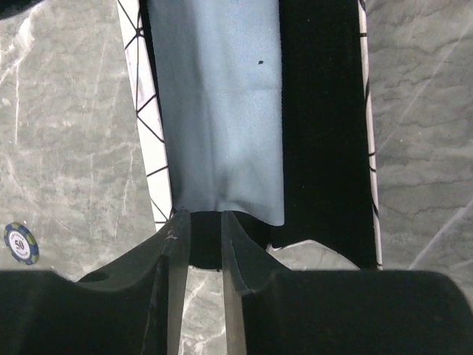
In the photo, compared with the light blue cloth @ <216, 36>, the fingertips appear lower.
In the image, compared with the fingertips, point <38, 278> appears lower.
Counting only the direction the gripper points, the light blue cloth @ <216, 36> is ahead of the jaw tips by 63 millimetres.
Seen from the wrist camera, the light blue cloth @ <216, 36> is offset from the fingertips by 5 millimetres right.
